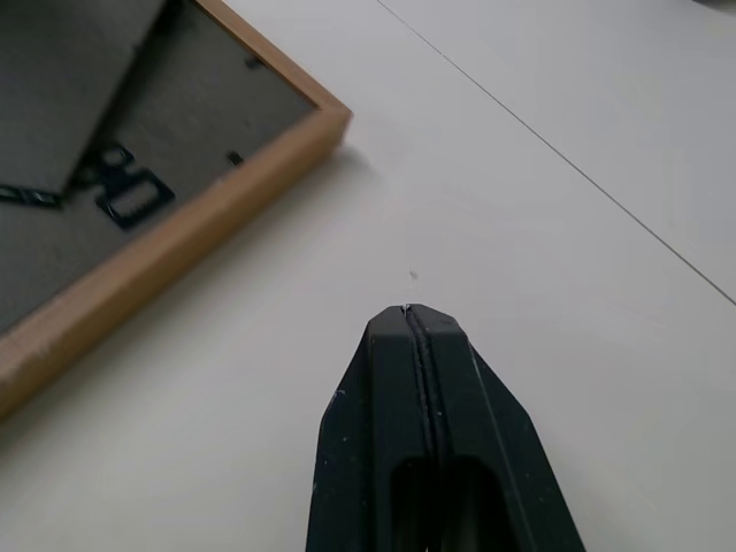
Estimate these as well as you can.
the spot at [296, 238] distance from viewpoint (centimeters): 15.2
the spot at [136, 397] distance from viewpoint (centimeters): 11.8
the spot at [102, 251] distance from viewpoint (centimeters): 12.3
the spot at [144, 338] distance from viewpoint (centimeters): 12.7
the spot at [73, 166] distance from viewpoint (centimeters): 13.6
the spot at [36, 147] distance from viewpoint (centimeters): 13.7
